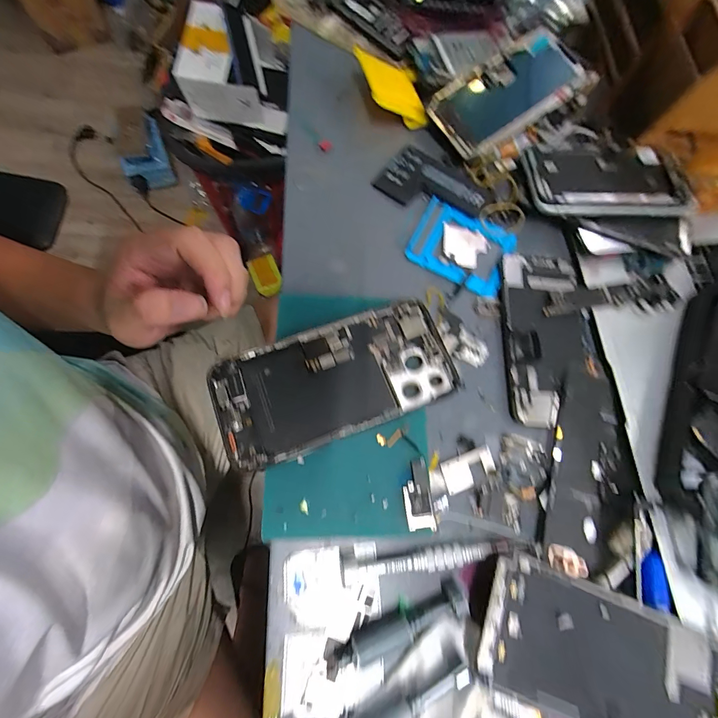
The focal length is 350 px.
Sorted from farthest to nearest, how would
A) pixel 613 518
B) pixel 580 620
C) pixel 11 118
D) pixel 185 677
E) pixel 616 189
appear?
pixel 11 118 > pixel 185 677 > pixel 616 189 > pixel 613 518 > pixel 580 620

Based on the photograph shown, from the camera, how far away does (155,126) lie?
1050mm

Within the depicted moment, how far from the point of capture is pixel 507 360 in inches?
10.71

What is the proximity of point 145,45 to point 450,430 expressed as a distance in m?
1.841

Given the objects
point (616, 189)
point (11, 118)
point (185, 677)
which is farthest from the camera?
point (11, 118)

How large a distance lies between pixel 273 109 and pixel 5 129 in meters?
1.120

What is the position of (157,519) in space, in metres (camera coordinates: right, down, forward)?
(-0.192, 0.154, 0.331)

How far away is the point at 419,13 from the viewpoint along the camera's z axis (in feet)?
1.159

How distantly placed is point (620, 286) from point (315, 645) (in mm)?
352

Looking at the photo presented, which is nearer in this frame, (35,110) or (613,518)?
(613,518)

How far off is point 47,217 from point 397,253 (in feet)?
1.377

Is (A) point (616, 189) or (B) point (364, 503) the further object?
(A) point (616, 189)

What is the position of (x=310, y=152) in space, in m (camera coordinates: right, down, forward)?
(-0.044, -0.187, 0.315)

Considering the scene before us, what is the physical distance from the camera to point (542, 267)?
298 mm

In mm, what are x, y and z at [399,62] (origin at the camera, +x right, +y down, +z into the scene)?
(40, -297, 346)

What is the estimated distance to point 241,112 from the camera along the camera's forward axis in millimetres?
701

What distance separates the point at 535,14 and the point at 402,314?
37.1 centimetres

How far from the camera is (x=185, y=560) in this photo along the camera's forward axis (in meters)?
0.385

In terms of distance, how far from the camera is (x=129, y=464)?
1.011 ft

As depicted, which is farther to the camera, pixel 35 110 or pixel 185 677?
pixel 35 110

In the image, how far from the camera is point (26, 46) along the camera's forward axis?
4.175 feet

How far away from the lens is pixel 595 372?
0.276 meters

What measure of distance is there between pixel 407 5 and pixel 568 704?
59.8cm
